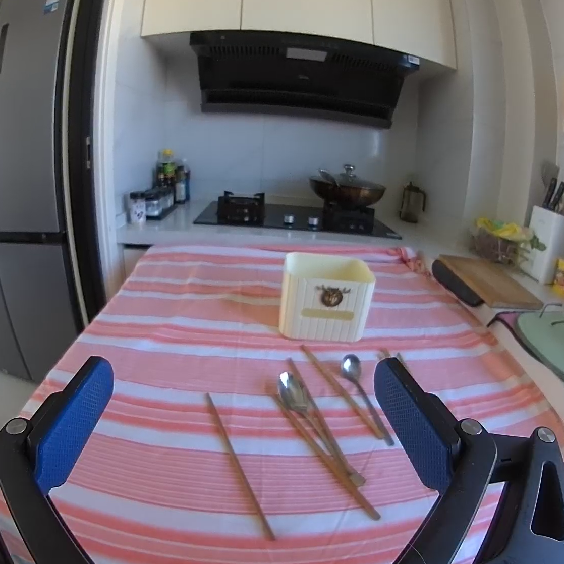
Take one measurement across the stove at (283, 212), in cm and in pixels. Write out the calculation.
Physical span ≈ 70.6 cm
Edge pixels: (207, 207), (376, 219)
Span in the image = √((376 − 207)² + (219 − 207)²) = 169 px
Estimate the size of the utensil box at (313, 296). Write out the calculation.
Physical span ≈ 15.8 cm
Edge pixels: (281, 294), (370, 302)
Span in the image = √((370 − 281)² + (302 − 294)²) = 89 px
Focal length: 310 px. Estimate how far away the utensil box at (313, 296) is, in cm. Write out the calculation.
Depth = focal length × physical span / span in the image = 310 × 15.8 / 89 = 55.0 cm
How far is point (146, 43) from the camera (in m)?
0.960
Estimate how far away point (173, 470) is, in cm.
29.4
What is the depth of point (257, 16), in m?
0.851
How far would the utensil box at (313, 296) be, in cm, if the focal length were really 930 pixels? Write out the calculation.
Depth = focal length × physical span / span in the image = 930 × 15.8 / 89 = 165.1 cm
